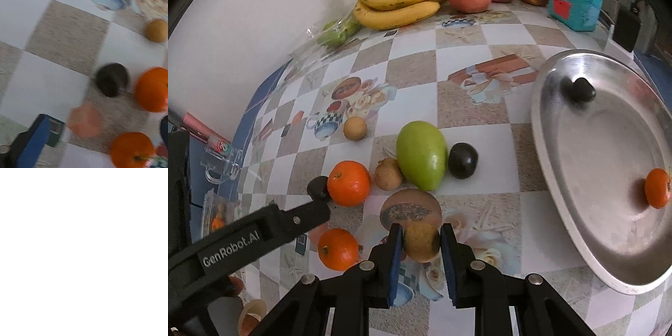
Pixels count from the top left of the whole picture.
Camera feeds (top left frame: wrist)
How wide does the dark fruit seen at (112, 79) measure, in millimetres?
Approximately 29 mm.
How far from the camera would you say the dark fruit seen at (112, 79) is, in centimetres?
Approximately 13.0 cm.
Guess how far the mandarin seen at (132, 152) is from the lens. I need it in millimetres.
Approximately 115 mm.
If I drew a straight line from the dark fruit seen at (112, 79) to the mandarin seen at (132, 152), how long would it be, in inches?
Approximately 2.4 in.
